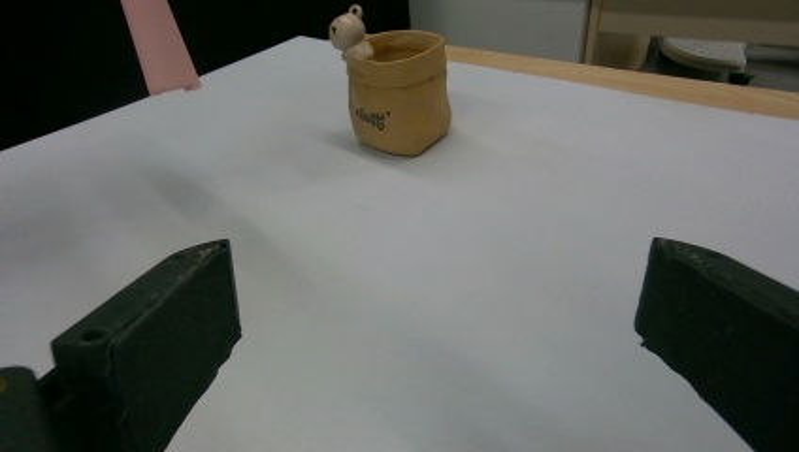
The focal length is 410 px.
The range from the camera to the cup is 29.3 cm.
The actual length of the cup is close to 10.5 cm.
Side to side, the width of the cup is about 7.5 cm.
